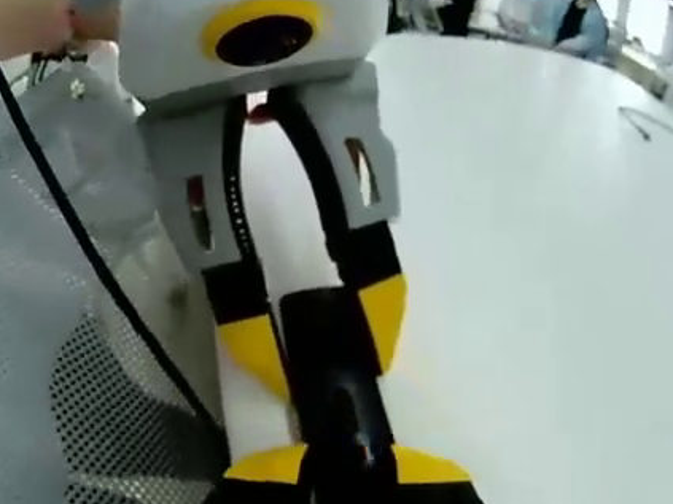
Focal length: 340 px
Operator: The surface at column 435, row 291 is less than 30 cm from camera, true? Write 1 for yes and 0 for no.
Robot: 1
Operator: How far does the camera sit from the surface at column 599, row 463? Round it.
Robot: Roughly 10 cm
Operator: Next: the surface at column 280, row 423 or the surface at column 411, row 67, which is closer to the camera?
Robot: The surface at column 280, row 423
Operator: Is the distance from the camera to the surface at column 605, row 306 greater than the distance to the surface at column 295, row 458? Write 1 for yes and 0 for no.
Robot: 1
Operator: Is the gap between the camera and the surface at column 260, row 412 smaller than 30 cm? Write 1 for yes and 0 for no.
Robot: 1
